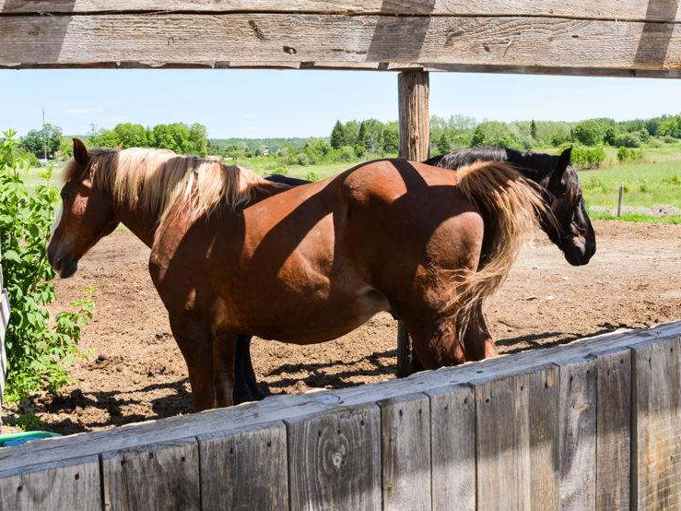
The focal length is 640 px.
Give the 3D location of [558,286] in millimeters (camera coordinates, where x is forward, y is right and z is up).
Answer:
(8903, 3066, -433)

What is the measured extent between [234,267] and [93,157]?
1.28 meters

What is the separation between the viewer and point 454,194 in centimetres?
348

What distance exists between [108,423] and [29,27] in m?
2.94

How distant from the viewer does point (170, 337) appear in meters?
6.81

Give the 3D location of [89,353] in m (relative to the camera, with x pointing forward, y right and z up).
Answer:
(6.18, -2.43, -0.95)

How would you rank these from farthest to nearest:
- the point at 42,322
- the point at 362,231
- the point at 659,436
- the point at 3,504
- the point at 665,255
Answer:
the point at 665,255, the point at 42,322, the point at 362,231, the point at 659,436, the point at 3,504

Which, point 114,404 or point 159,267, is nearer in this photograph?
point 159,267

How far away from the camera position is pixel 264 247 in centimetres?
364

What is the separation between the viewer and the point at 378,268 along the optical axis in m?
3.49

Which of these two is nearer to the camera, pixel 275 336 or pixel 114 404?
pixel 275 336

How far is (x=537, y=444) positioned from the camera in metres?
1.73

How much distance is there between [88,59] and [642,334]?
2.61m

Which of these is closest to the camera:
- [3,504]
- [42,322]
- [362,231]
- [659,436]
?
[3,504]

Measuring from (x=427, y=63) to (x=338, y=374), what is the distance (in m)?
3.04

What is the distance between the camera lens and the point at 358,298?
11.9 feet

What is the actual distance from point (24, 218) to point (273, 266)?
242 centimetres

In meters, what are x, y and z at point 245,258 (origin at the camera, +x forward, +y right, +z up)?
(3.68, -0.55, -0.02)

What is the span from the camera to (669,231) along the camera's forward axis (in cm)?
1404

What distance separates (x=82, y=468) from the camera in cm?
125

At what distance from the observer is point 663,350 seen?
1889 millimetres

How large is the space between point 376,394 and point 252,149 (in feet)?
245

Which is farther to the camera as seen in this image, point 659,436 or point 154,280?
point 154,280
